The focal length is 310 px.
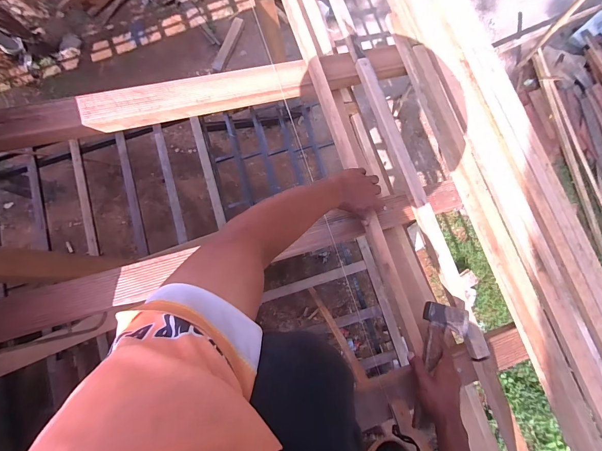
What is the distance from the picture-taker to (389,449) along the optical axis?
0.513 meters

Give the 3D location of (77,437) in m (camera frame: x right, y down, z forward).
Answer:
(-0.105, 0.101, 0.155)

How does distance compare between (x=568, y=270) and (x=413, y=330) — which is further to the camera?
(x=568, y=270)

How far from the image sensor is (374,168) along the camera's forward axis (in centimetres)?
79.3

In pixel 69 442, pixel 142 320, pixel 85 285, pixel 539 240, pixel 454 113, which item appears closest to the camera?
pixel 69 442

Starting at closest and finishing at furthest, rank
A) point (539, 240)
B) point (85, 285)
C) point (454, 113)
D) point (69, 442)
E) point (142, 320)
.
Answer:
1. point (69, 442)
2. point (142, 320)
3. point (85, 285)
4. point (539, 240)
5. point (454, 113)

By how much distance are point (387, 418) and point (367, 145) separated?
618 mm

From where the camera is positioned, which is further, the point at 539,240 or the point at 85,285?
the point at 539,240

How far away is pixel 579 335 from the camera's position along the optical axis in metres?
0.679

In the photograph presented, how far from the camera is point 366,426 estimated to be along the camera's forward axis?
2.005 feet

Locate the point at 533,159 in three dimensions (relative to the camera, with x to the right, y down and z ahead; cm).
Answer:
(60.4, -17.0, 77.9)

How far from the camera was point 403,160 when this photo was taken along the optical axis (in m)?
0.723

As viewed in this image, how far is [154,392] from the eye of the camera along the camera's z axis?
0.577ft

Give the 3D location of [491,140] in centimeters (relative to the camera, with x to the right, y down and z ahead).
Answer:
(47.9, -21.2, 76.2)

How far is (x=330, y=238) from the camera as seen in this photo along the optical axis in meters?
0.682

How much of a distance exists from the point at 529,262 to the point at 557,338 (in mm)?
179

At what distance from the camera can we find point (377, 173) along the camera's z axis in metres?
0.793

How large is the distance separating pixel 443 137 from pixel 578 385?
64.2 cm

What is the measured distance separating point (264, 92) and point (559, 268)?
32.37 inches

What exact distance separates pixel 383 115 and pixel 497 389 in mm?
657

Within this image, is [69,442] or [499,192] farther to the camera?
[499,192]

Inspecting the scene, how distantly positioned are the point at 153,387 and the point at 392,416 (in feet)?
1.902

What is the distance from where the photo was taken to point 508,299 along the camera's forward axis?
70.0 cm
